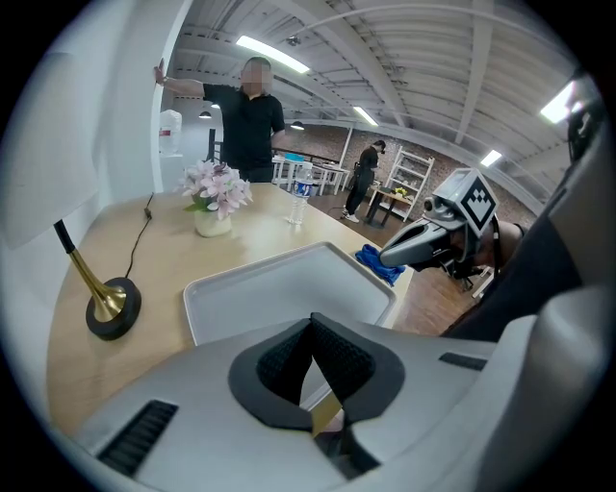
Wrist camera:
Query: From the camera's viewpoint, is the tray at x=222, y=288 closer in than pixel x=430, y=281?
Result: Yes.
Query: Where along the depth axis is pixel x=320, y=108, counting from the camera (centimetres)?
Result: 399.0 cm or so.
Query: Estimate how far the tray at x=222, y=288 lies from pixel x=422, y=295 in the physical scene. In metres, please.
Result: roughly 2.075 m
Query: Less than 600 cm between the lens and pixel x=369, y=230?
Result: Yes.
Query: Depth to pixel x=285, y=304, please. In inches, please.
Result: 10.3 in, roughly.
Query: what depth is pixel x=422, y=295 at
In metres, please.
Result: It's roughly 1.485 m from the lens.
